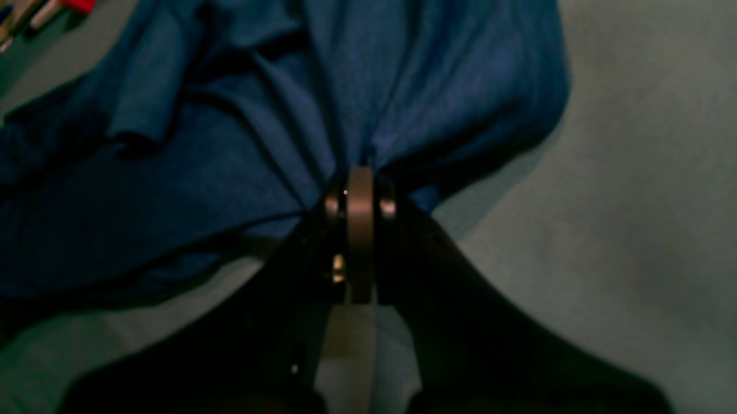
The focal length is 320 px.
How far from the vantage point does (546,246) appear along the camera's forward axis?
0.125 metres

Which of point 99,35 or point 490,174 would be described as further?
point 99,35

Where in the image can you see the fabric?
(230,131)

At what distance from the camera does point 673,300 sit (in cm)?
10.7

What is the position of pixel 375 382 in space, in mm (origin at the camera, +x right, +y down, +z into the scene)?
(3, 77, 139)

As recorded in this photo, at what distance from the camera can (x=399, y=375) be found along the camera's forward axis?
5.35 inches

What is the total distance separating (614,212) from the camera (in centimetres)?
11.9

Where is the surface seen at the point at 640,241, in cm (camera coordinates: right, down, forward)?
(9.9, 1.2, 11.4)

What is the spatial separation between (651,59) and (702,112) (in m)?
0.028

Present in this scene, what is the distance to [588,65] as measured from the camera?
13.4 cm

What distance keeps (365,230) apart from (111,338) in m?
0.222

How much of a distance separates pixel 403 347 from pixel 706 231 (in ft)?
0.387

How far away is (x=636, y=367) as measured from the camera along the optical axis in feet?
0.354

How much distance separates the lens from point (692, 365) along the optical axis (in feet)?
0.336

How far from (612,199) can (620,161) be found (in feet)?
0.051

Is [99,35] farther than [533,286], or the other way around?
[99,35]

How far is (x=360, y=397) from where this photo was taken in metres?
0.140

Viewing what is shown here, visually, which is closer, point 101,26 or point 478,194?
point 478,194
